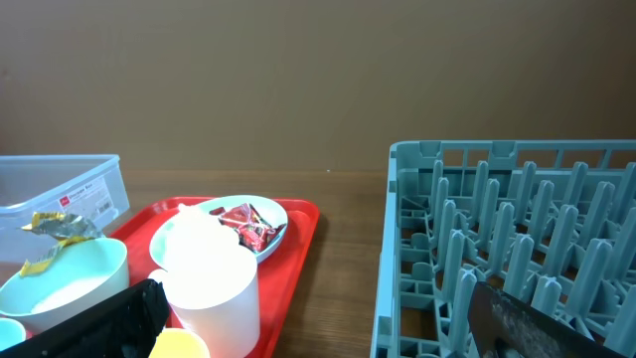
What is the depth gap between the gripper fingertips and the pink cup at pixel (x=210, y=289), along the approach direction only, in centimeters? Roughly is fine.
12
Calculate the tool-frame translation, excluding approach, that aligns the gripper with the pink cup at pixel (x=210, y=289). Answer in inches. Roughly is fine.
left: 3 and down: 4
